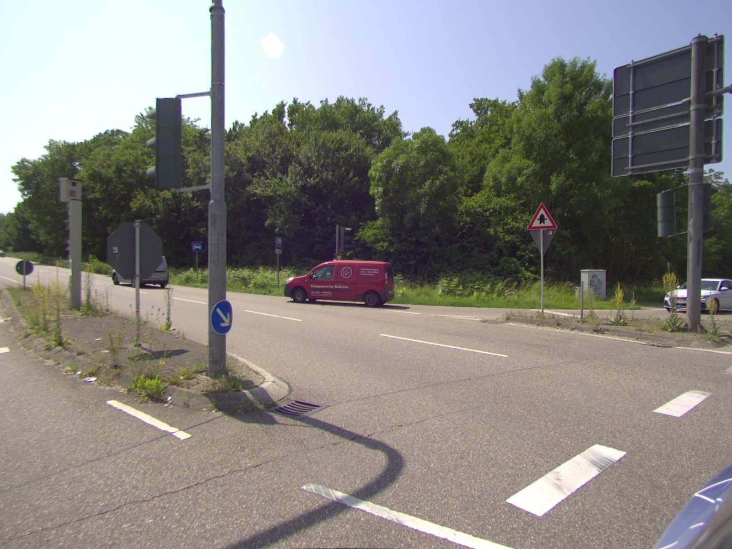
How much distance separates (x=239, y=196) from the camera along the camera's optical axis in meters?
33.4

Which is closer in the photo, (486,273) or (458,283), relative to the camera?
(458,283)

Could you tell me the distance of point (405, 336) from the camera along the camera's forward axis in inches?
380

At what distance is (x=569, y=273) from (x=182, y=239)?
31746 millimetres

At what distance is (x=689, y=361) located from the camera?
7.90m

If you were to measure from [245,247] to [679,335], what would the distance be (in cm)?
2715

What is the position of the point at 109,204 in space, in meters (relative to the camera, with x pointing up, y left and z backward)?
(6.09, 23.22, -39.93)

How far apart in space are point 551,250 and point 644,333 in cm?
1676

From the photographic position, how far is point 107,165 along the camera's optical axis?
45.7 meters

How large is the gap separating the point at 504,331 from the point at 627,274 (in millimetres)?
33615

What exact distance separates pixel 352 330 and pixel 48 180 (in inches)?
2450

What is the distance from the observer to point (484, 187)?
32498mm

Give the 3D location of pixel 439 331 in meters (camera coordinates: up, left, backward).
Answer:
(-1.27, -1.70, -10.65)

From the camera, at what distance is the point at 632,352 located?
8462 mm

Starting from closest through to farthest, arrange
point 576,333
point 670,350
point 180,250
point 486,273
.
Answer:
point 670,350
point 576,333
point 486,273
point 180,250

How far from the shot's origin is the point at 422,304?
19.4 metres

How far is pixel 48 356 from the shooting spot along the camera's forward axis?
675cm

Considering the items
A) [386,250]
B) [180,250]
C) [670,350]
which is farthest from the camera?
[180,250]

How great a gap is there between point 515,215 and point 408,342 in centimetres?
2082

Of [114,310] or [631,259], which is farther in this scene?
[631,259]

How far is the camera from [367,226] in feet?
92.3

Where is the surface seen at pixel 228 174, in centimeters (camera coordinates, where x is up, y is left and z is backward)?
(679, 971, -3166)

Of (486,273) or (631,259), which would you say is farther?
(631,259)
